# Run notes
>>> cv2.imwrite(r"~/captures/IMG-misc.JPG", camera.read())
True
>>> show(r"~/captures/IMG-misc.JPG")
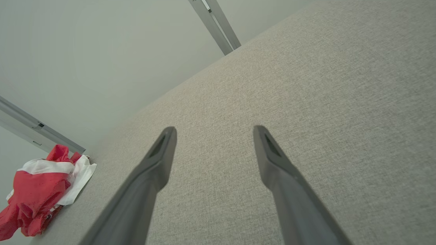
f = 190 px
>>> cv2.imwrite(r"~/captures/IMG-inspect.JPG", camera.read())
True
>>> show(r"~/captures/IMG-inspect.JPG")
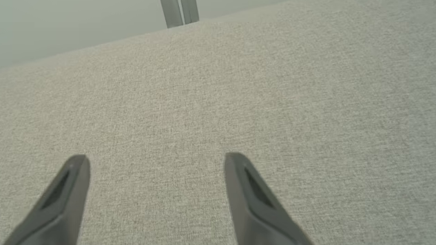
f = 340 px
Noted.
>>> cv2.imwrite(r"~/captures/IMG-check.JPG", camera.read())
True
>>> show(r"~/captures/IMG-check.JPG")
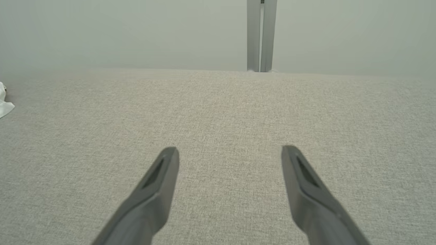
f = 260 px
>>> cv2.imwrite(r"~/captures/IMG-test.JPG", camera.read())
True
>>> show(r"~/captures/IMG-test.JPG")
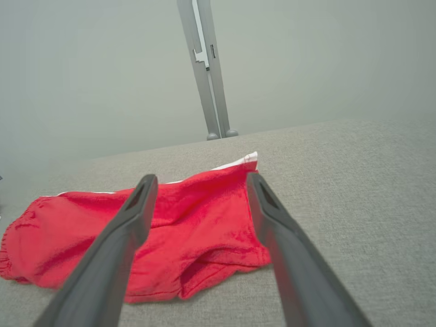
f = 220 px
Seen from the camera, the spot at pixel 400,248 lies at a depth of 211 millimeters.
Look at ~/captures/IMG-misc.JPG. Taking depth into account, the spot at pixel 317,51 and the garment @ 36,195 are 565 millimeters apart.
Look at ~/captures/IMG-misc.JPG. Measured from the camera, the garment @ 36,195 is 361 millimeters away.
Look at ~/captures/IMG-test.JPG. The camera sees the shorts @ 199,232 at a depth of 221 millimeters.
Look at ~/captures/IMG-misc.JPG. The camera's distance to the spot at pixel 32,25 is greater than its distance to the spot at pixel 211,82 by 258 millimeters.
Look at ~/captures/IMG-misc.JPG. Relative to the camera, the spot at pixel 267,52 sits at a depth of 340 millimeters.
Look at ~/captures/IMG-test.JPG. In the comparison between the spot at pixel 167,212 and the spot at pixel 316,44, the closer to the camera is the spot at pixel 167,212.
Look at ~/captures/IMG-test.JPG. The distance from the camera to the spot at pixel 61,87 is 679 millimeters.
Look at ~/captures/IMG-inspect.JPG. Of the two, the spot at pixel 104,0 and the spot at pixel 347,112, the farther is the spot at pixel 104,0.
